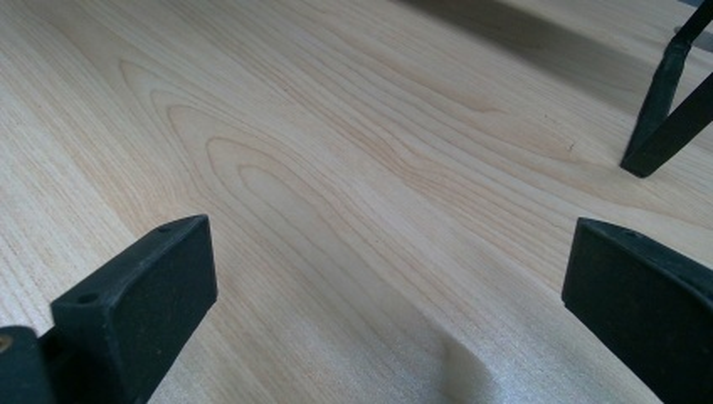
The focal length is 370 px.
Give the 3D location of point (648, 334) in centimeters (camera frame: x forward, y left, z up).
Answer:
(7.0, -5.7, -2.6)

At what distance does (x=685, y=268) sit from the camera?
67mm

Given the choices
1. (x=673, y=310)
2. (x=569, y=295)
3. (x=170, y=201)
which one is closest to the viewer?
(x=673, y=310)

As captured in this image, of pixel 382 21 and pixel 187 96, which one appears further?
pixel 382 21

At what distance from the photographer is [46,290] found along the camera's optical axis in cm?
14.1

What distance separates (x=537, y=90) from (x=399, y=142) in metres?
0.134

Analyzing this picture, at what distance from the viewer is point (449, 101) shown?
25.2cm

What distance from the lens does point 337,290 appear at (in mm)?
156

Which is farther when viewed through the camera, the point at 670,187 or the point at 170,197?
the point at 670,187

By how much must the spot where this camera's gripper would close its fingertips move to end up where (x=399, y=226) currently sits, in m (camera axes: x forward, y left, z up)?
(0.068, -0.013, -0.006)

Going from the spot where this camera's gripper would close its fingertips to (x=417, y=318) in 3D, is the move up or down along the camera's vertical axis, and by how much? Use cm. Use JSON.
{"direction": "down", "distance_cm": 4.2}

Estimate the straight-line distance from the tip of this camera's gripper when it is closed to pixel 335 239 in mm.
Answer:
64

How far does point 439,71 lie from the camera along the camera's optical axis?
0.273 meters

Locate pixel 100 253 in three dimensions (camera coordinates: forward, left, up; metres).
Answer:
(0.153, 0.108, -0.022)

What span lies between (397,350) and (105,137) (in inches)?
7.23

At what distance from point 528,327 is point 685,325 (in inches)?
3.95

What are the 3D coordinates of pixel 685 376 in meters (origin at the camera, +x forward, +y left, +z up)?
(0.064, -0.058, -0.031)

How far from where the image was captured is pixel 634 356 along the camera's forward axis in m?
0.074

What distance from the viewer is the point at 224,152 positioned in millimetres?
198

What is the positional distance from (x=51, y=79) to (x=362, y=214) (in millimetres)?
203

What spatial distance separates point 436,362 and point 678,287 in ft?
0.314

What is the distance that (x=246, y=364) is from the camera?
0.134 meters

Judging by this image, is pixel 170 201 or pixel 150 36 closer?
pixel 170 201

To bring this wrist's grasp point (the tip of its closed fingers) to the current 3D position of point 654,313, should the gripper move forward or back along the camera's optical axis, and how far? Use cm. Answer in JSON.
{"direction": "back", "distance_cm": 4.4}

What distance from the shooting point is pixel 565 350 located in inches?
5.97

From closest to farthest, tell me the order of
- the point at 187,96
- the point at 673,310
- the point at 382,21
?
1. the point at 673,310
2. the point at 187,96
3. the point at 382,21

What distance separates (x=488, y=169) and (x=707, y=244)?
12.3 cm
